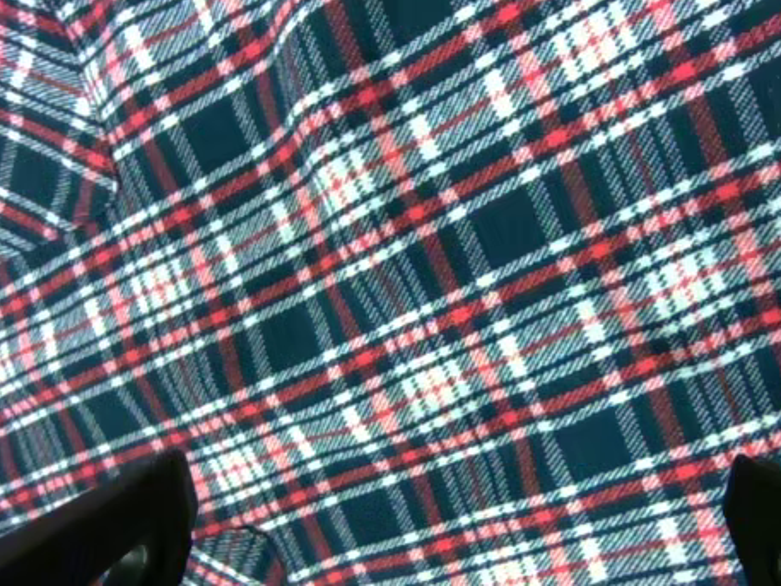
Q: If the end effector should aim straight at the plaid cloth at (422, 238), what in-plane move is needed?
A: left: 1.7 centimeters and up: 0.8 centimeters
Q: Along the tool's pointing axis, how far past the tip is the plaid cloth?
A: 9.7 centimeters
